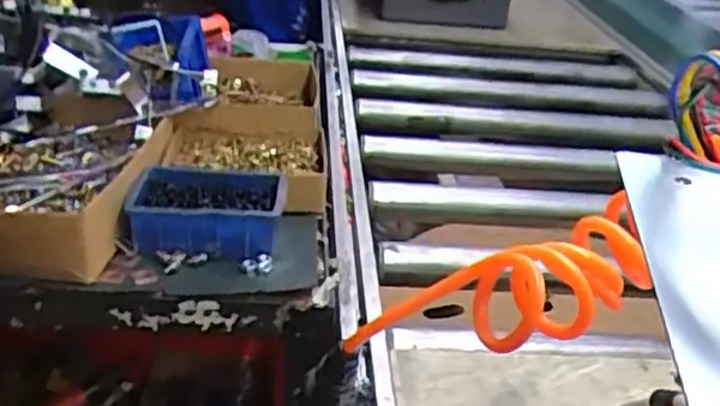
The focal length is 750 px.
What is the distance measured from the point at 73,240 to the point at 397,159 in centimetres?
50.9

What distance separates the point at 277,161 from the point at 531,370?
1.150 ft

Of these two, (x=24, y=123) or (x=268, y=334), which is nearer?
(x=268, y=334)

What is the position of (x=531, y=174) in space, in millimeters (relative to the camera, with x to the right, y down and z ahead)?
(245, -40, 1075)

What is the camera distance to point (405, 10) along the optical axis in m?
1.40

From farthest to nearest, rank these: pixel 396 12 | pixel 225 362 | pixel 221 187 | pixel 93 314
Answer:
pixel 396 12
pixel 225 362
pixel 221 187
pixel 93 314

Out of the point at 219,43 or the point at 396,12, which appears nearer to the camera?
the point at 219,43

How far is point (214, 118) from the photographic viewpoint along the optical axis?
800 mm

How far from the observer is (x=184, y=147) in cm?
81.5

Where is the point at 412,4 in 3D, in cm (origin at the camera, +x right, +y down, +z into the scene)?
(9.5, -36.3, 137.2)

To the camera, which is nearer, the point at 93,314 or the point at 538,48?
the point at 93,314

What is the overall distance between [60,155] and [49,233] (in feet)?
0.53

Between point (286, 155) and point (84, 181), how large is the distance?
0.21m

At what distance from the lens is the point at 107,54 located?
2.473ft

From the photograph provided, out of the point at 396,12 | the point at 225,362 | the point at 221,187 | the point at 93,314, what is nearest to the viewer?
the point at 93,314

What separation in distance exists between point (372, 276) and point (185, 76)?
0.943ft

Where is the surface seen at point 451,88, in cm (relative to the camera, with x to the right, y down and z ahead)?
(15.5, -19.4, 126.8)

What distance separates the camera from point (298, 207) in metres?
0.78

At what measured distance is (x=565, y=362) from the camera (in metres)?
0.64

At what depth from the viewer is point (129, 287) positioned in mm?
640

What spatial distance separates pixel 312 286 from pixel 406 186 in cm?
29.6

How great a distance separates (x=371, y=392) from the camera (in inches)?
23.47

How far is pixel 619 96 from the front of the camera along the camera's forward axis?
1337 millimetres
